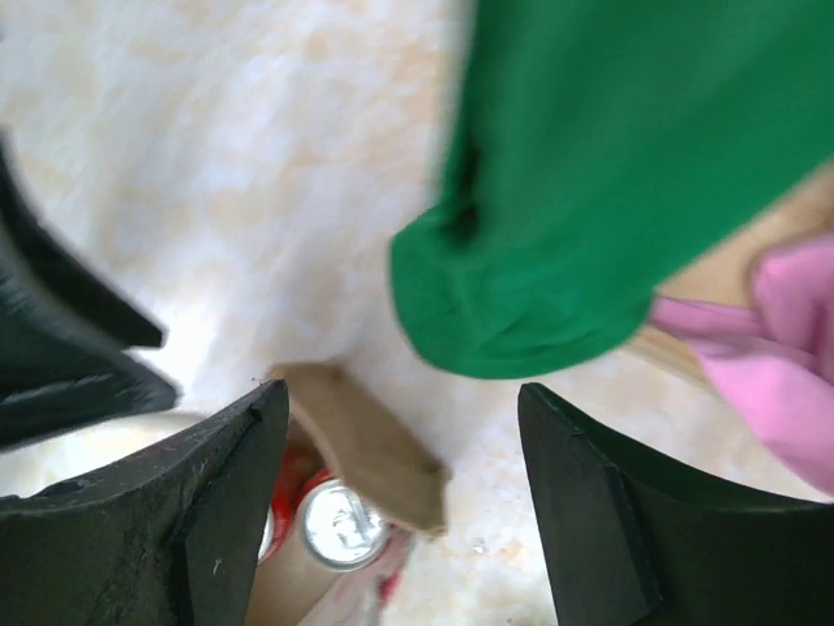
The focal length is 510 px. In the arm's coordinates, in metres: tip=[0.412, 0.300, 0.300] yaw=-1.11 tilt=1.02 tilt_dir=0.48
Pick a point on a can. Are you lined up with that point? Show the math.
Can: pixel (345, 534)
Going straight down, the gripper lands at: (418, 390)
Offset right in the image: about -0.041 m
Offset up in the image: about -0.086 m
Image right, in the arm's axes = (cos(yaw), sin(yaw)) = (cos(-1.11), sin(-1.11)) = (0.445, -0.896)
Image up, in the arm's axes = (-sin(yaw), cos(yaw)) = (0.896, 0.445)
Move = offset right * image right + offset up * image up = -0.041 * (0.445, -0.896) + (-0.086) * (0.896, 0.445) = (-0.095, -0.002) m
Target = tip + move = (0.412, 0.300) + (-0.095, -0.002) = (0.317, 0.298) m
Length of the move = sqrt((-0.095)^2 + (-0.002)^2) = 0.095 m
Lined up (within 0.02 m)? 0.095 >= 0.02, so no
